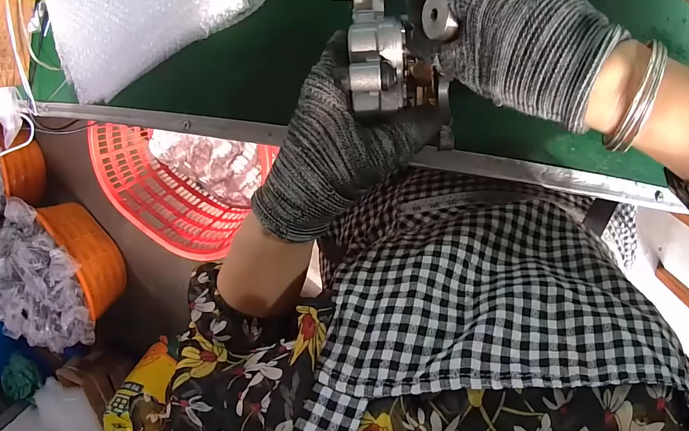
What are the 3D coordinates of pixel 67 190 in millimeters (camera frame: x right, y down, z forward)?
(-1281, -78, 1482)

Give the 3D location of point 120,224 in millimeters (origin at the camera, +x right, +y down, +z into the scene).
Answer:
(-958, 61, 1489)

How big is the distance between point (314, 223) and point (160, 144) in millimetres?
1135

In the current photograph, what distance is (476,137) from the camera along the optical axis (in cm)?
28.8

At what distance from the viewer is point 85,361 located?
1.350 metres

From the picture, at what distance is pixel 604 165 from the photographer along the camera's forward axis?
269 millimetres

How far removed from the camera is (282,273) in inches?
10.18

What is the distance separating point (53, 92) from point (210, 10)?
28.5cm

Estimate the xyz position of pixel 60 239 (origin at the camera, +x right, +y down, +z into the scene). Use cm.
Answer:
(-106.0, 11.7, 118.8)

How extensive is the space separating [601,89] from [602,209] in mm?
237

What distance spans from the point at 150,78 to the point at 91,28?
0.270 ft

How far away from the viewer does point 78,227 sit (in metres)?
1.314

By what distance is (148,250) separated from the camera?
1.496 meters

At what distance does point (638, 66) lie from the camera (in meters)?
0.123

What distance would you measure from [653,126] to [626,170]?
0.175m

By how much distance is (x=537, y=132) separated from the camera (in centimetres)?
27.8

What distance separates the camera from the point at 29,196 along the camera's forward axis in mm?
1343

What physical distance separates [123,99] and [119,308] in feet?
4.574
